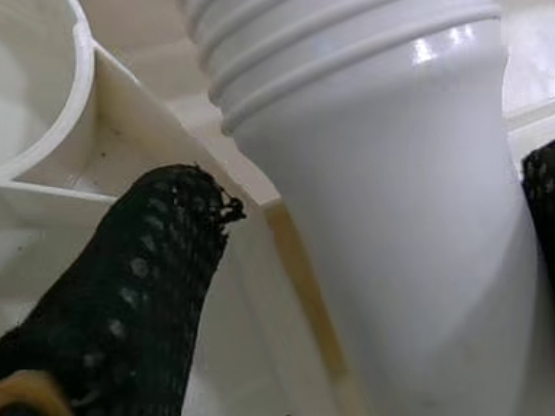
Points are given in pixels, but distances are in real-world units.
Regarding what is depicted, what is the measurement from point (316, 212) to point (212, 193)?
22 millimetres

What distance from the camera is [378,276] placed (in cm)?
7.9

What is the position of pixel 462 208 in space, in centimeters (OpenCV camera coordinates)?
(2.4, 0.0, 7.5)

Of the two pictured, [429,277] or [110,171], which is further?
[110,171]

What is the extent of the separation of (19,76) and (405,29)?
0.090 m

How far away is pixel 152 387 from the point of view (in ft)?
0.225

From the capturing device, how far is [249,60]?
0.073 meters

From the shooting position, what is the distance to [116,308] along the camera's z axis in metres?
0.066

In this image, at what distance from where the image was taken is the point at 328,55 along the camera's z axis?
0.069m

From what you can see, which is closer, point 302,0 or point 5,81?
point 302,0

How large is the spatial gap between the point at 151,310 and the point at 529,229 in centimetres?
5.1

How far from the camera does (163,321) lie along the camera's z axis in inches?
2.85

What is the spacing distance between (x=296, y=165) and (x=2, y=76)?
79 mm

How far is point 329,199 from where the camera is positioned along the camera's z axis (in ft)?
0.255

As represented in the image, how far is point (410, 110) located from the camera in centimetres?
7.1

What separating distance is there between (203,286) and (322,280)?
0.018 metres

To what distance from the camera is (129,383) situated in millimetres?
65

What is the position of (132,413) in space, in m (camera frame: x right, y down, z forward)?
(-0.015, 0.021, 0.065)

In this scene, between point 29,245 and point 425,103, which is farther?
point 29,245

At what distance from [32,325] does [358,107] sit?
43 millimetres

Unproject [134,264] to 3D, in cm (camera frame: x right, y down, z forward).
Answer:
(-1.7, 0.7, 7.2)
